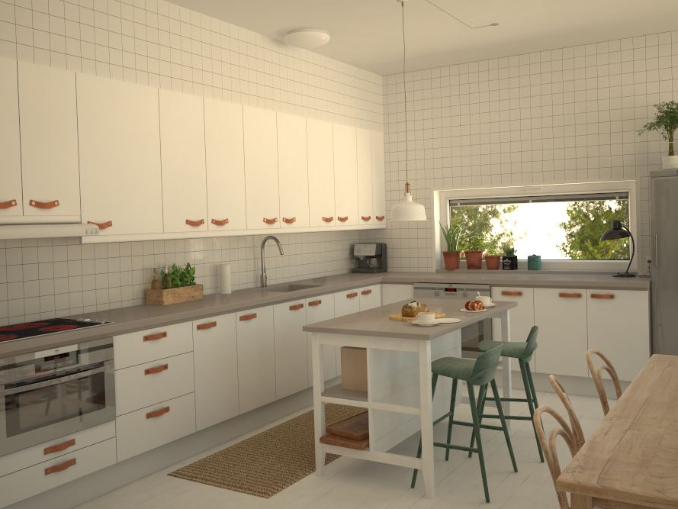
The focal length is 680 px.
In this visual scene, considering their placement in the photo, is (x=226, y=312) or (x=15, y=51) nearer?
(x=15, y=51)

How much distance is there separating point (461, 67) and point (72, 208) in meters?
3.93

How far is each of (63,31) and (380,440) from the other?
9.36 feet

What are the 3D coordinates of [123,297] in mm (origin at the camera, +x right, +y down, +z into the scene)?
(-1408, 284, 4487)

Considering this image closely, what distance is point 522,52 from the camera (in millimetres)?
5894

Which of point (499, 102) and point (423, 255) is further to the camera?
point (423, 255)

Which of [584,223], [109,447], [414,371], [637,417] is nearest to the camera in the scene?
[637,417]

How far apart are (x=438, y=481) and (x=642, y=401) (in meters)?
1.59

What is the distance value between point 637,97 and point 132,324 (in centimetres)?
432

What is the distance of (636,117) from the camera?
18.0 ft

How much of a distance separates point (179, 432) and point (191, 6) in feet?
8.95

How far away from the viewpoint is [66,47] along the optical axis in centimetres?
374

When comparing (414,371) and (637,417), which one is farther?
(414,371)

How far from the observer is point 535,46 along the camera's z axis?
5717 millimetres

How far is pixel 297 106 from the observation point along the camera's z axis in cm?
555

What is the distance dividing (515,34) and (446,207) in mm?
1864

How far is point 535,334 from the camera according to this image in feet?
13.2

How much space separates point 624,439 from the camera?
81.2 inches

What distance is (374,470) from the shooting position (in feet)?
13.0

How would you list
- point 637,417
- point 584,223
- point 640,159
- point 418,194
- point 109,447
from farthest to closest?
1. point 418,194
2. point 584,223
3. point 640,159
4. point 109,447
5. point 637,417

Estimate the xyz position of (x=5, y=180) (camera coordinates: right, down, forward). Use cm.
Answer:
(-168, -37, 345)

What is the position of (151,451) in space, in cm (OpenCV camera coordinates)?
(-110, 115, 404)

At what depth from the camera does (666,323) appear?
197 inches
